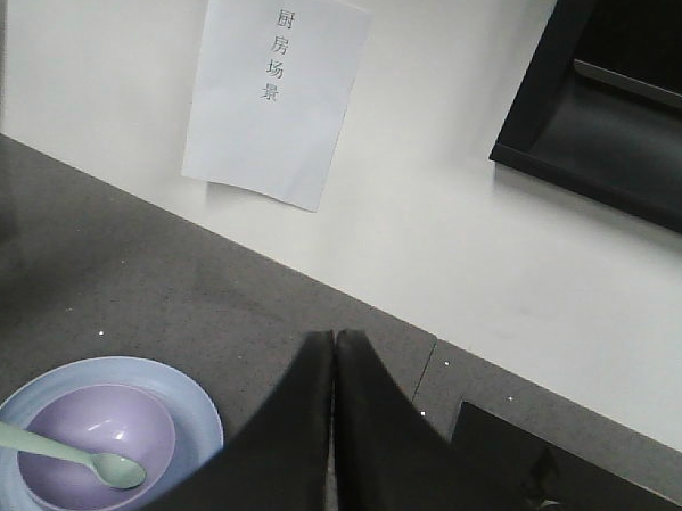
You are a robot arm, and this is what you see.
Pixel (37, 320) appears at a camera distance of sixty-nine centimetres.
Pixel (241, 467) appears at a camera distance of seven centimetres.
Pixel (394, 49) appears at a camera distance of sixty-eight centimetres.
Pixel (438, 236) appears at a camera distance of seventy-seven centimetres.
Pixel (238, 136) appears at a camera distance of seventy-nine centimetres.
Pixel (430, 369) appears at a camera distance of seventy-seven centimetres.
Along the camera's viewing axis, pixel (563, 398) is seventy-eight centimetres out.
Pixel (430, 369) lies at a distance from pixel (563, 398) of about eighteen centimetres.
